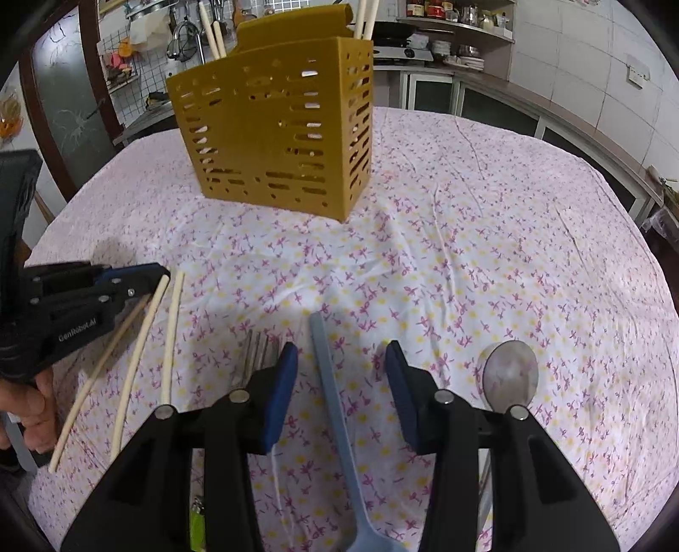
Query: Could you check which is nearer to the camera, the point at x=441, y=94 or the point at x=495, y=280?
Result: The point at x=495, y=280.
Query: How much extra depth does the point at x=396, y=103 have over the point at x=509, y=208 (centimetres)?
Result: Roughly 81 cm.
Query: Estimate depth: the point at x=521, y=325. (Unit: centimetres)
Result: Roughly 13 cm.
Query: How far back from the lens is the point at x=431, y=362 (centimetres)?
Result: Roughly 12 cm.
